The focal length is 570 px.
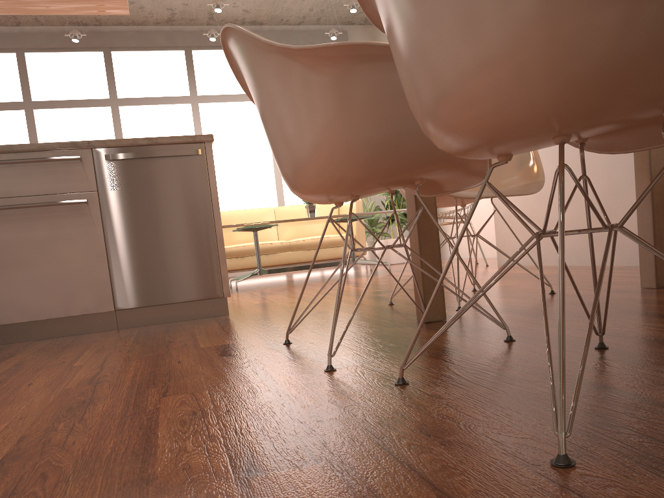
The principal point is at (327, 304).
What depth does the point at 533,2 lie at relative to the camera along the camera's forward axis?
0.69 m

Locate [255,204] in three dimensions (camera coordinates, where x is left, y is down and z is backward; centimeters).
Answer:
(100, -139, -798)

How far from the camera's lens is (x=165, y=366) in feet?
5.32

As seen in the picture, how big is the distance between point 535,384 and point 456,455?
361mm

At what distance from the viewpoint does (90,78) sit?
288 inches

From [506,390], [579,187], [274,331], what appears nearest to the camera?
[579,187]

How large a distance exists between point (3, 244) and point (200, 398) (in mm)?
1914

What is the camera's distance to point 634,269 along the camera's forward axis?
9.95ft

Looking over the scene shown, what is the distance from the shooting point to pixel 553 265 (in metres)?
3.93

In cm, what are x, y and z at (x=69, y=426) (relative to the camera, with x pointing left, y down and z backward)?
(49, 23, -109)

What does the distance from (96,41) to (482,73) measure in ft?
25.7

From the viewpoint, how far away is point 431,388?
3.57ft

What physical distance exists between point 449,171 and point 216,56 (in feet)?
23.4

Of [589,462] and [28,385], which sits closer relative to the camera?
[589,462]

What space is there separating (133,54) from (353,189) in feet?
23.6

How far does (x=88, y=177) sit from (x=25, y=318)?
72cm

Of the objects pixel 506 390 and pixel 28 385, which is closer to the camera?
pixel 506 390

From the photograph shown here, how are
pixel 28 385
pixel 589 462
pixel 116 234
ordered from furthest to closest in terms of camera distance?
pixel 116 234 > pixel 28 385 > pixel 589 462

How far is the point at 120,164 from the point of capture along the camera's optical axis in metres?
2.71

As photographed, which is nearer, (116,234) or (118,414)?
(118,414)

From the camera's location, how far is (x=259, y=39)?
1310 mm

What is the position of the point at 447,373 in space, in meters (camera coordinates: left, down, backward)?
(-0.25, 0.14, -1.19)

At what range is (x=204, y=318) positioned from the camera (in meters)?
2.88
